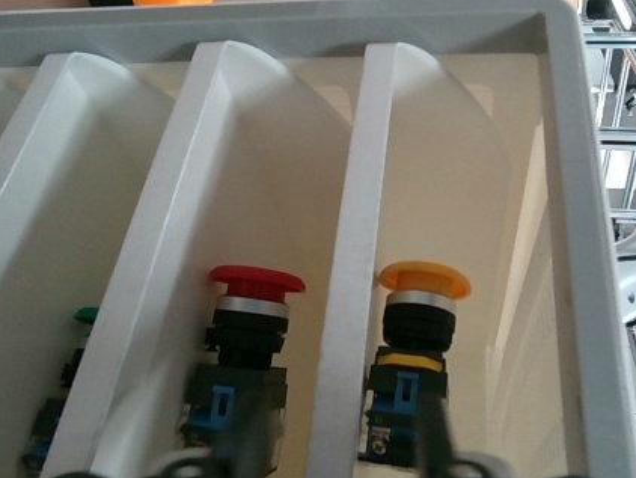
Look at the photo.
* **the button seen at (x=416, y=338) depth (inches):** 9.0
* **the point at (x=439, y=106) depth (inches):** 9.2
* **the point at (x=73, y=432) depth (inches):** 6.3
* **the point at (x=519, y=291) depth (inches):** 10.8
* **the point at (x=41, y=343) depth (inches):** 9.6
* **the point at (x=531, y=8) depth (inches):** 7.9
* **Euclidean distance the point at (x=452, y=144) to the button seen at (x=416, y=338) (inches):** 3.3
